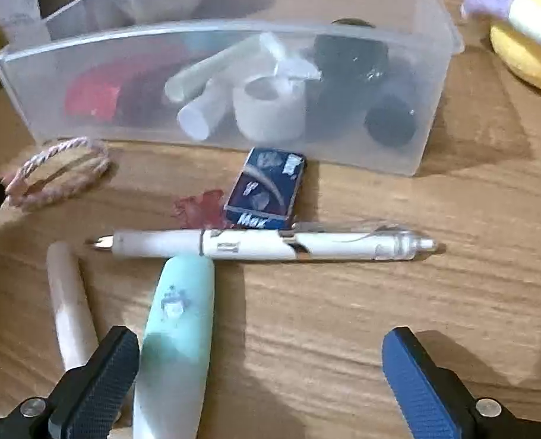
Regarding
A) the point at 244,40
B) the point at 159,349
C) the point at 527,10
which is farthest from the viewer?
the point at 527,10

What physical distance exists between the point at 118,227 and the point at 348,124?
0.12 meters

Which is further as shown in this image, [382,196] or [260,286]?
[382,196]

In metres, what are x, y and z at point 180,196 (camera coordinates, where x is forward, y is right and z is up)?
(0.176, -0.044, 0.012)

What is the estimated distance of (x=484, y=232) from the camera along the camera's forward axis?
0.15 m

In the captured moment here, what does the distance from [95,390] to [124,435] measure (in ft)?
0.14

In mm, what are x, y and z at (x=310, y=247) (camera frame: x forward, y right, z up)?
(137, 15, -10)

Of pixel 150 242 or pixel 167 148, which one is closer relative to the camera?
pixel 150 242

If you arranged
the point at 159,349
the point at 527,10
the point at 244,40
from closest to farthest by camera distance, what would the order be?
the point at 159,349
the point at 244,40
the point at 527,10

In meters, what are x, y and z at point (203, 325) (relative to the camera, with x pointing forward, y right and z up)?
(0.119, -0.023, -0.036)

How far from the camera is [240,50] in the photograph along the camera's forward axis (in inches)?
5.61

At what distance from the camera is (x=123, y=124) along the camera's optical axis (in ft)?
0.65

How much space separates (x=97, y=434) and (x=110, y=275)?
8.7 cm

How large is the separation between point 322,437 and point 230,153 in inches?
5.69

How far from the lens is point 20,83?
0.18 metres

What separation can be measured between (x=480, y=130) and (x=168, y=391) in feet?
0.71

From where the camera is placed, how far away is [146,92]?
17.4cm

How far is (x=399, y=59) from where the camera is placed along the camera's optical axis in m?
0.13

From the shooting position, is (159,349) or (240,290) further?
(240,290)

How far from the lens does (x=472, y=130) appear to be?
19.6 cm

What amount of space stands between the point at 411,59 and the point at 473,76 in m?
0.17

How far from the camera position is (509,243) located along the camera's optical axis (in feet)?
0.47

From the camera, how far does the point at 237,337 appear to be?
4.99 inches
